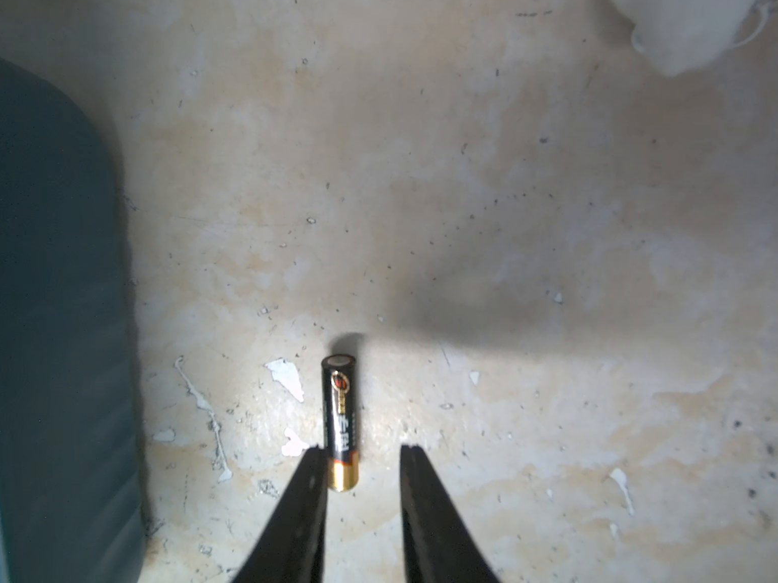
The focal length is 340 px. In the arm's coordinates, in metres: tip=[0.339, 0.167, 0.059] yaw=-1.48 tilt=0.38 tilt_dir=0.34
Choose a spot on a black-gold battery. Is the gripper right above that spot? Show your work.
Black-gold battery: pixel (340, 412)
Going straight down, the gripper lands at: (370, 394)
Gap right in the image ≈ -0.011 m
Gap up in the image ≈ -0.002 m
Image right, in the arm's axes = (cos(yaw), sin(yaw)) = (cos(-1.48), sin(-1.48)) = (0.091, -0.996)
Image up, in the arm's axes = (-sin(yaw), cos(yaw)) = (0.996, 0.091)
Move = gap right × image right + gap up × image up = -0.011 × (0.091, -0.996) + (-0.002) × (0.996, 0.091) = (-0.003, 0.011) m
Goal = tip + move = (0.339, 0.167) + (-0.003, 0.011) = (0.336, 0.178) m
Length of the move = √((-0.003)² + 0.011²) = 0.011 m
Lined up (within 0.02 m)? 0.011 < 0.02, so yes
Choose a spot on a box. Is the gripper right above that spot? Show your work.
Box: pixel (37, 292)
Going straight down, the gripper lands at: (370, 394)
Gap right in the image ≈ -0.091 m
Gap up in the image ≈ 0.045 m
Image right, in the arm's axes = (cos(yaw), sin(yaw)) = (cos(-1.48), sin(-1.48)) = (0.091, -0.996)
Image up, in the arm's axes = (-sin(yaw), cos(yaw)) = (0.996, 0.091)
Move = gap right × image right + gap up × image up = -0.091 × (0.091, -0.996) + 0.045 × (0.996, 0.091) = (0.037, 0.095) m
Goal = tip + move = (0.339, 0.167) + (0.037, 0.095) = (0.376, 0.262) m
Length of the move = √(0.037² + 0.095²) = 0.102 m
Lined up (within 0.02 m)? 0.102 ≥ 0.02, so no
